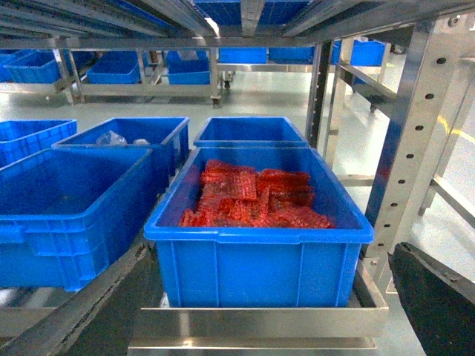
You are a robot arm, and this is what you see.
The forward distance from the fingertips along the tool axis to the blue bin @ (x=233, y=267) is 26.3 centimeters.
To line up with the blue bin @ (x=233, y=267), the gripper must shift left.
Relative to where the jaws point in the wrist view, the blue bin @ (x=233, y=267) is 27.9 centimeters down.
